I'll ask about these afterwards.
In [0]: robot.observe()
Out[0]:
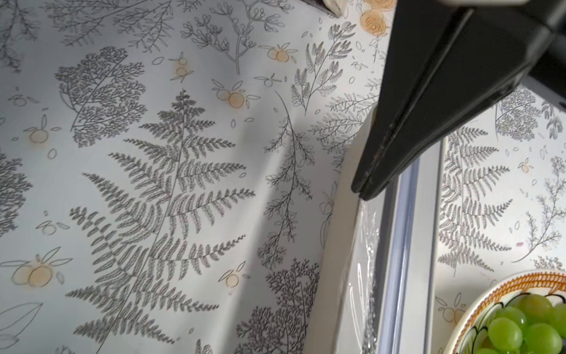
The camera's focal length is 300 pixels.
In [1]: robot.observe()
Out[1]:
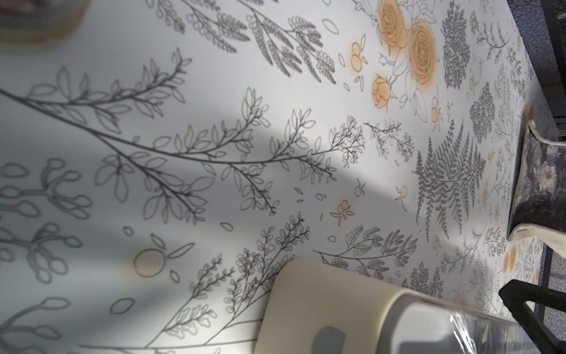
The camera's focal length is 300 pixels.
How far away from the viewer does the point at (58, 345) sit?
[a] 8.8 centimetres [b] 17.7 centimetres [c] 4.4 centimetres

[a]

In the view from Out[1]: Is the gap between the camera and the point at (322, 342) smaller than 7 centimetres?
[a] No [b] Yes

[a]

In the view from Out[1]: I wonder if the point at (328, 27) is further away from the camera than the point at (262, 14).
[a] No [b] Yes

[b]

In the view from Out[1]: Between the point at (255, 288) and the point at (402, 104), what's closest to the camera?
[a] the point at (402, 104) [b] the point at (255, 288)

[b]

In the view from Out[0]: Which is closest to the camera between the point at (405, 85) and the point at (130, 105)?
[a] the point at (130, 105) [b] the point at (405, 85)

[b]

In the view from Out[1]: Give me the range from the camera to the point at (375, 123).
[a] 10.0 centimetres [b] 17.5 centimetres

[b]

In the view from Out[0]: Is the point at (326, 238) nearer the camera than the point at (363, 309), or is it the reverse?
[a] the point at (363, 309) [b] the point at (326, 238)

[a]

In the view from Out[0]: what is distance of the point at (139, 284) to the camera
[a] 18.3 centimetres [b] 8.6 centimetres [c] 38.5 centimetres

[a]

